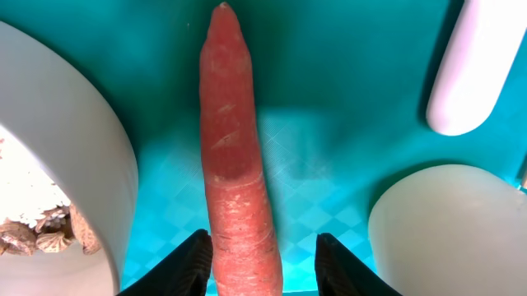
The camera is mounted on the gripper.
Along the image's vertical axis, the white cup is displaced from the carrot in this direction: down.
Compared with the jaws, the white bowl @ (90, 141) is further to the left in the image.
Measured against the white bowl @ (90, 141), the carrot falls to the right in the image.
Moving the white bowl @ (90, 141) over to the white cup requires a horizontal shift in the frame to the right.
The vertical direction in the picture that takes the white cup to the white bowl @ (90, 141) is up.
